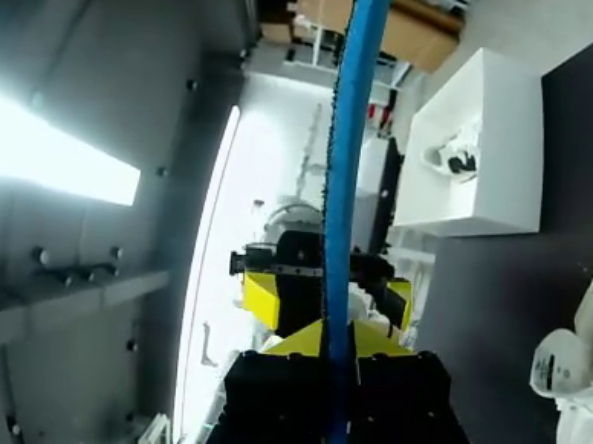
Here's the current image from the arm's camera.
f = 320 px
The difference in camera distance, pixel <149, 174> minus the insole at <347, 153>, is 413 centimeters.
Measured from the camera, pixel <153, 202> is 448 centimeters away.
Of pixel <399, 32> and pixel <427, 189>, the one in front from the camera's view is pixel <427, 189>.
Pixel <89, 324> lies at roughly 330 centimeters from the camera.
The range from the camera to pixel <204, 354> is 211 centimeters.
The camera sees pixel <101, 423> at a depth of 339 centimeters.
